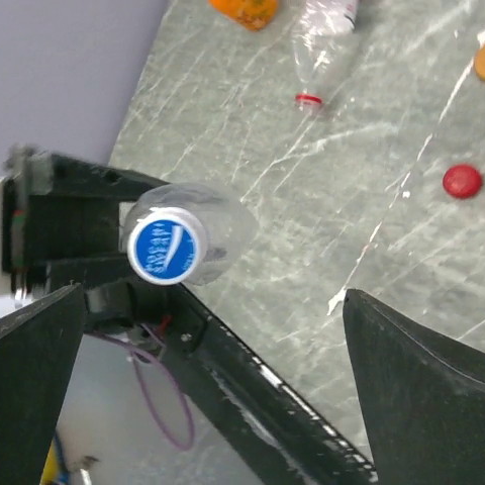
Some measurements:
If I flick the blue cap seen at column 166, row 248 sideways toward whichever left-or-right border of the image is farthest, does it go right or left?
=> right
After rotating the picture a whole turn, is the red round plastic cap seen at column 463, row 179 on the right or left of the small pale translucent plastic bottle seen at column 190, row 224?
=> right
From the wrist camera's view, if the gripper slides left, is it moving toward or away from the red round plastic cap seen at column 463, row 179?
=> away from
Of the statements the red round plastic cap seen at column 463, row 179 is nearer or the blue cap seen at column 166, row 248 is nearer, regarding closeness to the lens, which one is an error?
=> the red round plastic cap is nearer
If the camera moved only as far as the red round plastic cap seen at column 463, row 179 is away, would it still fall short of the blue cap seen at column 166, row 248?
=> no
